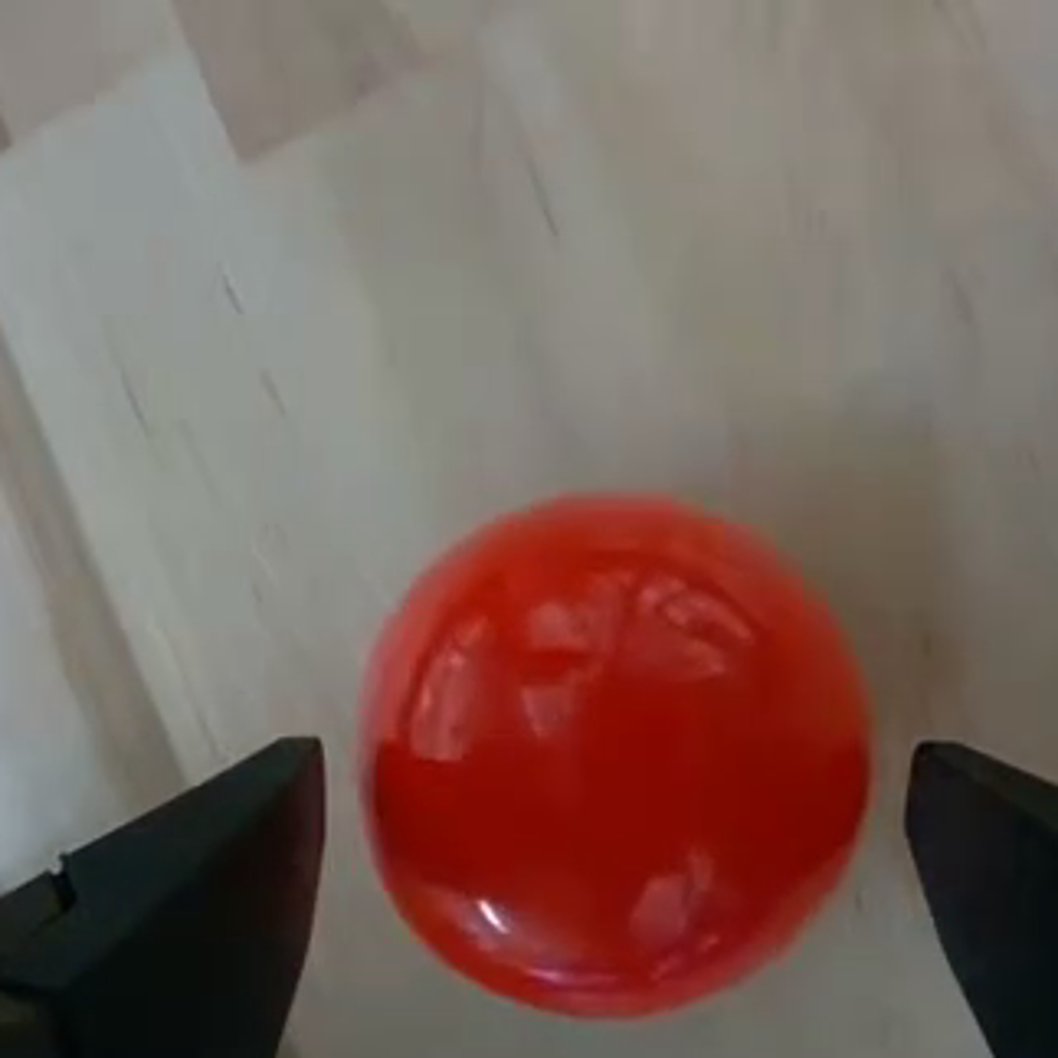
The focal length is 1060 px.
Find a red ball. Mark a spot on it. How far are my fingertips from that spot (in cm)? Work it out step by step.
Where the fingertips would meet: pixel (621, 786), depth ≈ 11.0 cm
Red ball: pixel (620, 748), depth ≈ 10.0 cm
Ahead = object depth - fingertip depth = 10.0 - 11.0 = -1.0 cm
Right of the fingertips ≈ -0.1 cm
Down from the fingertips ≈ -0.5 cm
Distance = √(ahead² + right² + down²) = √((-1.0)² + (-0.1)² + (-0.5)²) = 1.1 cm
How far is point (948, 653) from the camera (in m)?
0.128
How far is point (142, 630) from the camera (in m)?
0.152
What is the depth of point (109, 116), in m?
0.148
